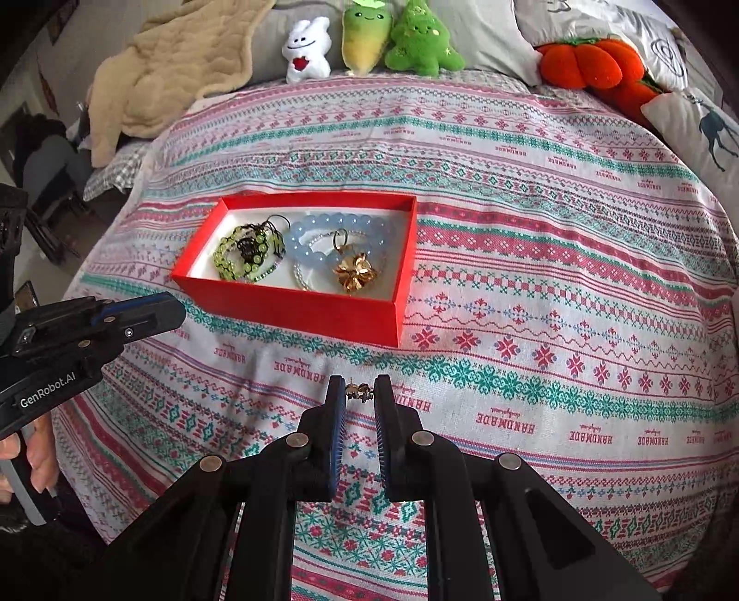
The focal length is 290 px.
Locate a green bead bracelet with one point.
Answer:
(230,258)

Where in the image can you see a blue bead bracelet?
(304, 241)

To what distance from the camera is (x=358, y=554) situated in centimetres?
12.0

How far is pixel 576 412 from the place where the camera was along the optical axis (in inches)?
5.73

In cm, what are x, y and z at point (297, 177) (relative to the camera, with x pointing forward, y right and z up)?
(30.1, -7.6, 15.8)

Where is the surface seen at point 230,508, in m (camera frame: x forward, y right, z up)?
(0.055, -0.034, -0.051)

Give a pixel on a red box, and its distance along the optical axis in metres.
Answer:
[295,317], 0.194 metres

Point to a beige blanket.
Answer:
(175,64)

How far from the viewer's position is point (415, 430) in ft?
0.27

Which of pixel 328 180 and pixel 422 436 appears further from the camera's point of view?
pixel 328 180

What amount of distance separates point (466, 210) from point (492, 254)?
0.170 ft

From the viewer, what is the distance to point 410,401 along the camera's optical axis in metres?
0.17

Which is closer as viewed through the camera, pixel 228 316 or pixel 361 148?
pixel 228 316

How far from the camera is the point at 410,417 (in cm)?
9.1

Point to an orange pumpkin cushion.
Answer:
(590, 60)

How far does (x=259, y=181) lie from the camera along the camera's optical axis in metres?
0.30

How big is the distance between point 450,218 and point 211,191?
311 mm

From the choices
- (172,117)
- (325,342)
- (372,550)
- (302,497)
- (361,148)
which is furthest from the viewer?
(172,117)

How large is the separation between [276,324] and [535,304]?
201 mm

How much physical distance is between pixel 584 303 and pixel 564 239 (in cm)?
6.4

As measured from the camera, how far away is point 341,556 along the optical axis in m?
0.12

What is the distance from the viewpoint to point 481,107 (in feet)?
0.98
